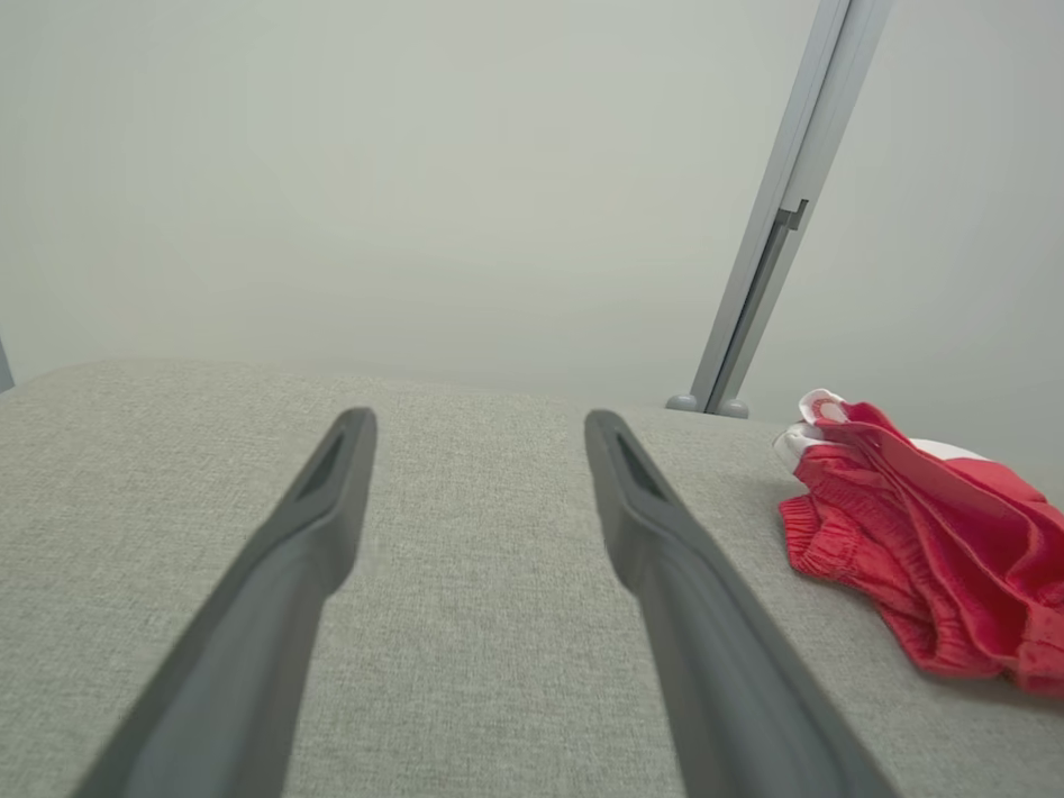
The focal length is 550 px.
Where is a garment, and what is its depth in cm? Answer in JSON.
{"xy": [1009, 597], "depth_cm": 20.7}
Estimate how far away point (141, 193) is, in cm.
65.7
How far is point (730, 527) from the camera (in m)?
0.30
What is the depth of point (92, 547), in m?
0.24
